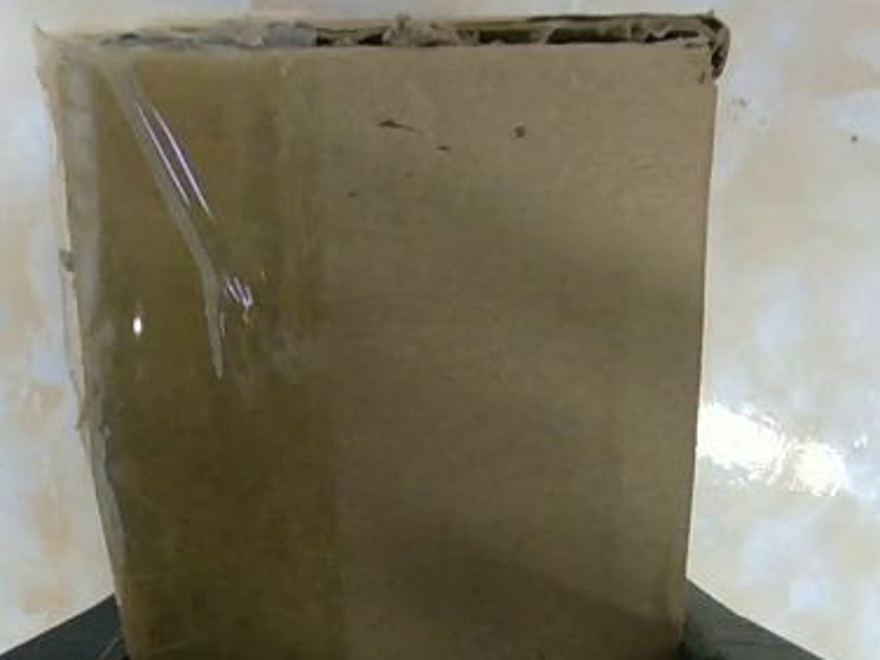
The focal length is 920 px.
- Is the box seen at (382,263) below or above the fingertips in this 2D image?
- In the 2D image, the box seen at (382,263) is above the fingertips.
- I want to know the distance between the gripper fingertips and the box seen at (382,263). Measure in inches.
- It measures 2.9 in.
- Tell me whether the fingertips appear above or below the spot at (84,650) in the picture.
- In the picture, the fingertips are above the spot at (84,650).
